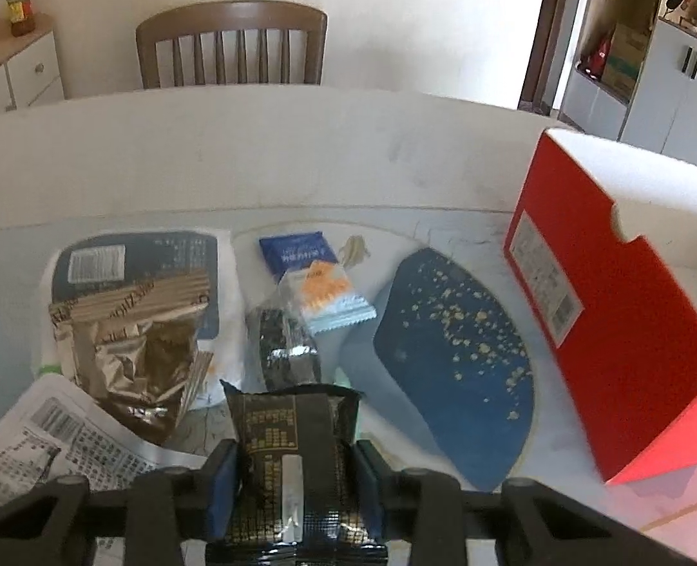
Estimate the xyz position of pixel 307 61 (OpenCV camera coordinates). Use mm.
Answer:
(-89, -553, 1104)

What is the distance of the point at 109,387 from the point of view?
184 millimetres

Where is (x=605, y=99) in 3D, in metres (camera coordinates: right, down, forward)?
(1.496, -1.091, 2.358)

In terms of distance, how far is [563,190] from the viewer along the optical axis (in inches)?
11.16

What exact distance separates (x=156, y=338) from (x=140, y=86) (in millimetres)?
1160

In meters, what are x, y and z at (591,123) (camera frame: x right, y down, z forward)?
(1.477, -0.988, 2.534)

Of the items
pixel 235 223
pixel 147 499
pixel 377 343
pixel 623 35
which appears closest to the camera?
pixel 147 499

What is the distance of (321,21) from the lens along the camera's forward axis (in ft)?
3.388

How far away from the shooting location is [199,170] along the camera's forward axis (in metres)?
0.412

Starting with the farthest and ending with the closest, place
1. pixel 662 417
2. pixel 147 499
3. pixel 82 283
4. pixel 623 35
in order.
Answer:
pixel 623 35, pixel 82 283, pixel 662 417, pixel 147 499

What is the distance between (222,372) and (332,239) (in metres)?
0.156

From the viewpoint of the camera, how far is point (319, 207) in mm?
385

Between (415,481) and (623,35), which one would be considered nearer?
(415,481)

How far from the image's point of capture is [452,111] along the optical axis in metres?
0.592

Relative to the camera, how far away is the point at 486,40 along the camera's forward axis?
117.4 centimetres

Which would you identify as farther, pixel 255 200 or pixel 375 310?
pixel 255 200

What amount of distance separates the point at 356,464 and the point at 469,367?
0.171 m

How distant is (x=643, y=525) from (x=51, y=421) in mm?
304

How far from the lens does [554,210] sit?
29.5 centimetres

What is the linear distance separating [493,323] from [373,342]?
8.6 cm

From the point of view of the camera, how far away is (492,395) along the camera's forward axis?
266mm

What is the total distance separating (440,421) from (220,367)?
4.70 inches

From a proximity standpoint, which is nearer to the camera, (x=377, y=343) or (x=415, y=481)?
(x=415, y=481)
